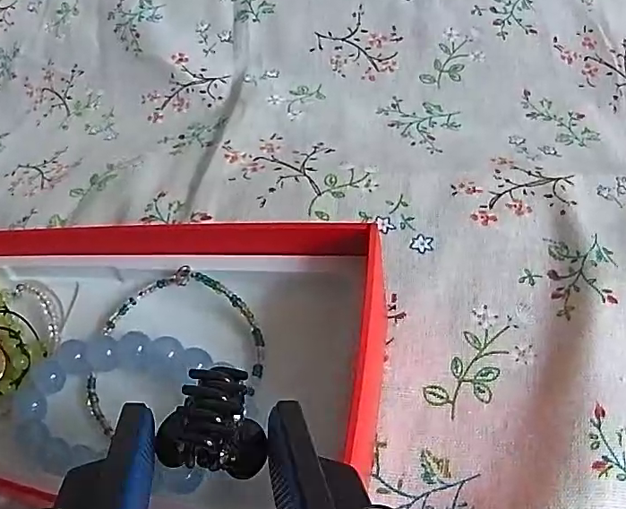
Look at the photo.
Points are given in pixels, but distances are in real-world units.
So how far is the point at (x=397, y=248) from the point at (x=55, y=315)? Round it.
5in
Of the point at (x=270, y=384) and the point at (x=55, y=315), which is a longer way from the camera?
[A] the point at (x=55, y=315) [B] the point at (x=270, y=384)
[A] the point at (x=55, y=315)
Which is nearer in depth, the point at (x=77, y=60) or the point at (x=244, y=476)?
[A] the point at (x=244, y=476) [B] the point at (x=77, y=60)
[A] the point at (x=244, y=476)
